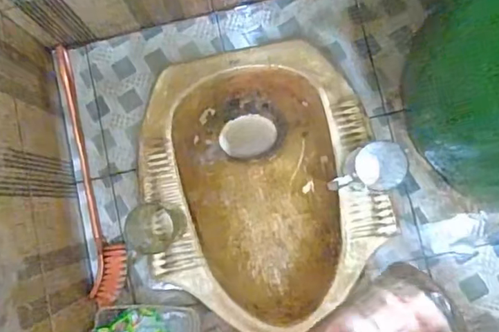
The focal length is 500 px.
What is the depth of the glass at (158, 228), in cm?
79.6
